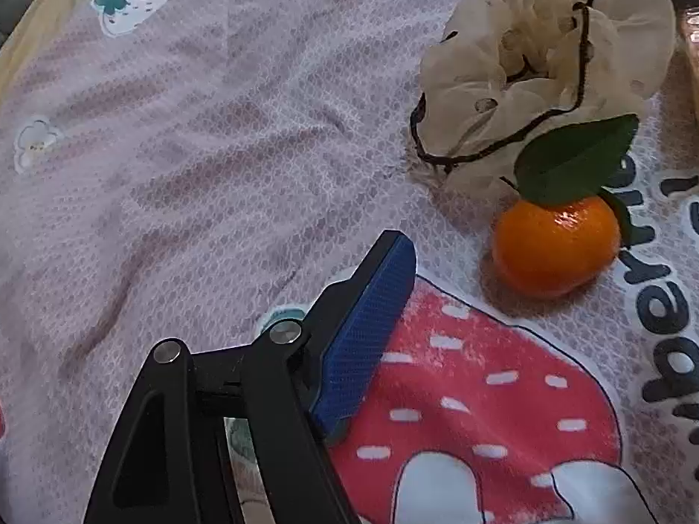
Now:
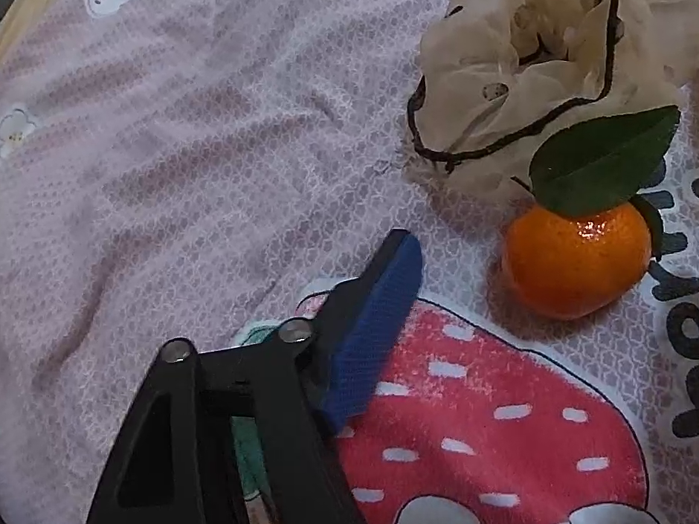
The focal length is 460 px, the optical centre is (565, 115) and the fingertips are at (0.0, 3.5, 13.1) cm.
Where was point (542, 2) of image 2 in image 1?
[526, 27]
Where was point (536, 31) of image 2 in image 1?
[522, 52]
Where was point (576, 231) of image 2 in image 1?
[553, 219]
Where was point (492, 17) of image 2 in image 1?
[482, 41]
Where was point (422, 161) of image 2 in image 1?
[423, 166]
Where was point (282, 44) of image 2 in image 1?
[294, 64]
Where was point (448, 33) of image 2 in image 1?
[444, 55]
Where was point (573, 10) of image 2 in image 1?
[553, 34]
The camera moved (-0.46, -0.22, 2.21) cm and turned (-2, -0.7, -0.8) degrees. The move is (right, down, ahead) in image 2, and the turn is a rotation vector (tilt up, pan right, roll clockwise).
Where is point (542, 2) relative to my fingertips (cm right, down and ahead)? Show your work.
In image 1: (526, 27)
Lens distortion: small
With the camera's turn undone = (526, 27) rotated by (2, 0.7, 0.8) degrees = (533, 10)
Parallax in x = 533 - 542 = -9 px, too small to triangulate
Depth by eye ≈ 14.9 cm
Right of the camera = (x - centre x) × depth / focal length = (542 - 565) × 14.9 / 460 = -0.7 cm
Down from the camera = (y - centre y) × depth / focal length = (2 - 115) × 14.9 / 460 = -3.7 cm
Offset = (right, down, depth) - fingertips = (-0.7, -3.7, 14.9) - (0.0, 3.5, 13.1) = (-0.7, -7.2, 1.8) cm
Between the fingers? no
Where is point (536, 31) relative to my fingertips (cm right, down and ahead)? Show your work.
In image 1: (522, 52)
Lens distortion: small
With the camera's turn undone = (522, 52) rotated by (2, 0.7, 0.8) degrees = (528, 35)
Parallax in x = 528 - 536 = -8 px, too small to triangulate
Depth by eye ≈ 15.1 cm
Right of the camera = (x - centre x) × depth / focal length = (536 - 565) × 15.1 / 460 = -1.0 cm
Down from the camera = (y - centre y) × depth / focal length = (31 - 115) × 15.1 / 460 = -2.8 cm
Offset = (right, down, depth) - fingertips = (-1.0, -2.8, 15.1) - (0.0, 3.5, 13.1) = (-1.0, -6.3, 2.0) cm
Between the fingers? no
